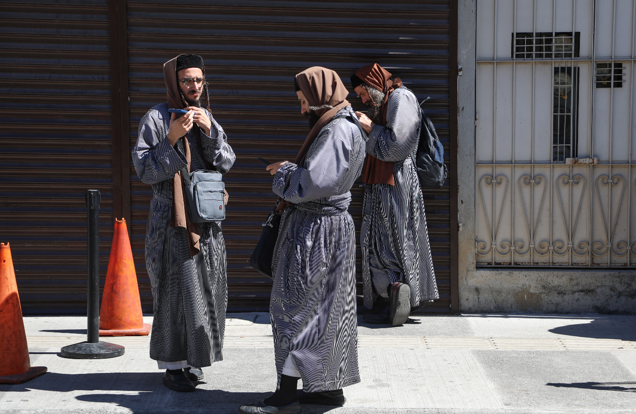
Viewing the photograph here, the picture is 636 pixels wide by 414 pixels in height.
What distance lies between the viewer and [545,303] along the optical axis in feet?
20.1

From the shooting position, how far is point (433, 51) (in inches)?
237

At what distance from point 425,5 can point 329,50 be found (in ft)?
3.23

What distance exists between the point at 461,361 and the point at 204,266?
199 centimetres

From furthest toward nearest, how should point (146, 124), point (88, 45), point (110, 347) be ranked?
point (88, 45)
point (110, 347)
point (146, 124)

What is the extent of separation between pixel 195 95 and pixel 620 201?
419 cm

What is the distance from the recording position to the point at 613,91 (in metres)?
6.05

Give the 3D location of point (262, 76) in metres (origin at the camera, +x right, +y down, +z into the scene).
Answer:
(-0.52, -1.22, 6.03)

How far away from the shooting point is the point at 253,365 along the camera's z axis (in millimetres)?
4570

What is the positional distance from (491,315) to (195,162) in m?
3.37

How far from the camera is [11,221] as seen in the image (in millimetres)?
6016

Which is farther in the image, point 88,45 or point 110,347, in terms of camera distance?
point 88,45

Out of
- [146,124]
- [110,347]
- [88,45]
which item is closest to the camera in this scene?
[146,124]

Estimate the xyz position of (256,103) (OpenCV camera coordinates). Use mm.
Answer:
(-576, -972, 6059)

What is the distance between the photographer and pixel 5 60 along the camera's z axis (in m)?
5.95

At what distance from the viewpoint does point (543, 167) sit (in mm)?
6109

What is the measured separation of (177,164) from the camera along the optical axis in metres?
3.87

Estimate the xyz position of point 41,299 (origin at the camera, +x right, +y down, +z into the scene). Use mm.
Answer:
(-2605, 873, 6062)

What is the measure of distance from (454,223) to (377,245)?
884 millimetres

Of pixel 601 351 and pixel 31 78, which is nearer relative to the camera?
pixel 601 351

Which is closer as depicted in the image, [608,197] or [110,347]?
[110,347]

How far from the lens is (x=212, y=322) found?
13.3 ft

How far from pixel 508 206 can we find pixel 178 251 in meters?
3.46
